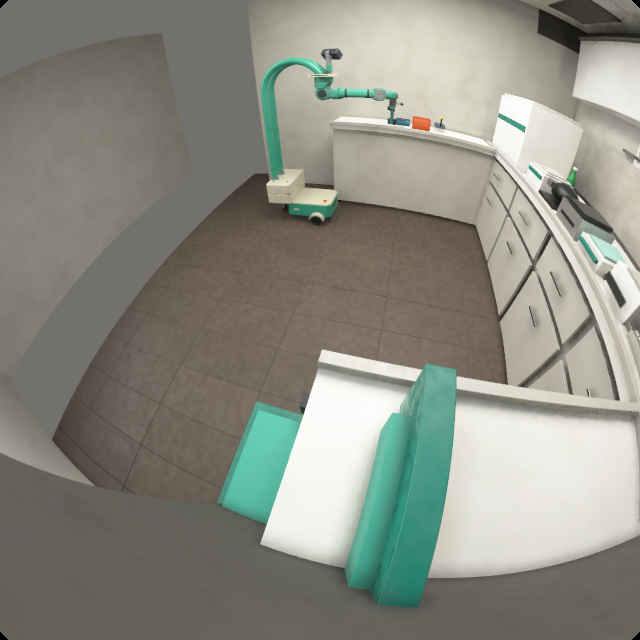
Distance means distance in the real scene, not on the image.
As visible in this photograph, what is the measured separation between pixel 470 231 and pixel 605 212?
4.825 ft

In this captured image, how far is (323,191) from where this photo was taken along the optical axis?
2.51m

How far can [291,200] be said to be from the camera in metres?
2.35

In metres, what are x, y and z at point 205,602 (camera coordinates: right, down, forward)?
(-0.087, 0.214, 0.108)

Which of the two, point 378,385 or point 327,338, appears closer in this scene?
point 378,385

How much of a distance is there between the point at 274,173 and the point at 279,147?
27.0cm

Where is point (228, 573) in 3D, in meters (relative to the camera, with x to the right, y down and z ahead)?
(-0.096, 0.266, 0.181)

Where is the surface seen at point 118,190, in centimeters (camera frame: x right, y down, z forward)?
(-266.3, -171.2, 256.9)

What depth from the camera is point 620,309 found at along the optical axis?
573 millimetres

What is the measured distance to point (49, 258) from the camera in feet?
6.09

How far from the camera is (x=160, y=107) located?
2.61m

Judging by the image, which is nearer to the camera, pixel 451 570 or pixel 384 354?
pixel 451 570

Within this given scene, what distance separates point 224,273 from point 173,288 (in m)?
0.48

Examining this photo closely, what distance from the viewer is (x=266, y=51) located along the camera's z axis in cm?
183.2

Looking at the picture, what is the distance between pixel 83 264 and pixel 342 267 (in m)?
3.11

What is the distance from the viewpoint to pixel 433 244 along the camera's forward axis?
7.462 feet

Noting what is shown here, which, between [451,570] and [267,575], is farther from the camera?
[451,570]

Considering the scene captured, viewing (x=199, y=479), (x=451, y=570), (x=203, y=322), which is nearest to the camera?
(x=451, y=570)

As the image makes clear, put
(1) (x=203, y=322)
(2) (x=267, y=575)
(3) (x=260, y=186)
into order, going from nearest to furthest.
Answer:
(2) (x=267, y=575), (1) (x=203, y=322), (3) (x=260, y=186)

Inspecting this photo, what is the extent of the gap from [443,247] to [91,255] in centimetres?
401.3

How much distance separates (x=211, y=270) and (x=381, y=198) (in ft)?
6.04

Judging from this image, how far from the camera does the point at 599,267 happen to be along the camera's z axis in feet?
2.28

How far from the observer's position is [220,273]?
213.2cm
